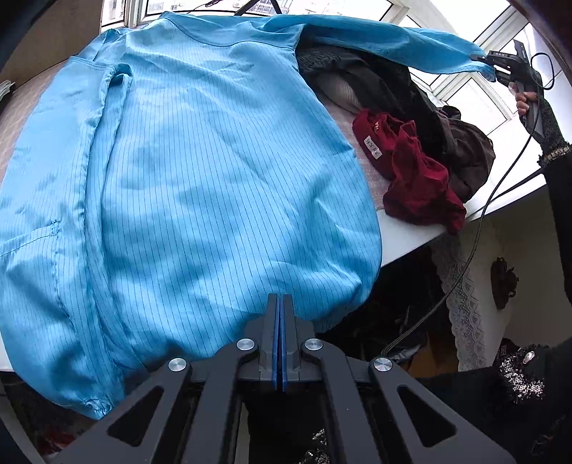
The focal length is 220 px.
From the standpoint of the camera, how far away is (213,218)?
0.550ft

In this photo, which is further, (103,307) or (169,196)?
(169,196)

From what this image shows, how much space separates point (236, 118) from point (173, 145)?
73 millimetres

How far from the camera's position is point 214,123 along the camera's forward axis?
0.667ft

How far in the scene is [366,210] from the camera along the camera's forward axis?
0.21 metres

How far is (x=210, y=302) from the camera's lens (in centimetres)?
14.4

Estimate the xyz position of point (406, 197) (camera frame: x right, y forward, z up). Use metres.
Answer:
(0.150, 0.244, 0.044)

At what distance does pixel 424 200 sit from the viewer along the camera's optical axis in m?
0.24

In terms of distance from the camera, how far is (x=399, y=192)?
24.1 centimetres

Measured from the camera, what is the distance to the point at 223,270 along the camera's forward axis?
0.509 ft

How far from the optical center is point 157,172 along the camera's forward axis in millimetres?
163

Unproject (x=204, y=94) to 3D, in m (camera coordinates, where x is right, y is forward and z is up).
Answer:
(-0.095, 0.212, 0.165)

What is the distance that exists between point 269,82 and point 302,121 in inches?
3.17

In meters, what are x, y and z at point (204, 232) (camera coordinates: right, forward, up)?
(-0.062, 0.162, 0.000)

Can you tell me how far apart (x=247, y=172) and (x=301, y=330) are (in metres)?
0.15

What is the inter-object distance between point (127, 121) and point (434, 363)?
119.9 centimetres

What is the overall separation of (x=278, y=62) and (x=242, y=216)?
0.757ft

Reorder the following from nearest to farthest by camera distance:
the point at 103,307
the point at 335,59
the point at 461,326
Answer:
1. the point at 103,307
2. the point at 335,59
3. the point at 461,326

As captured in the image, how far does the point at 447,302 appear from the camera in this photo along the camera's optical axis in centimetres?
64.9

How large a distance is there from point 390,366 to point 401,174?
236 mm

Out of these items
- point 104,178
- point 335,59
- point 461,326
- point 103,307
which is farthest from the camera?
point 461,326

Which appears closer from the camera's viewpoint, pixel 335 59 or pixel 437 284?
pixel 335 59

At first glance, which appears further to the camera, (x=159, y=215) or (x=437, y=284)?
(x=437, y=284)
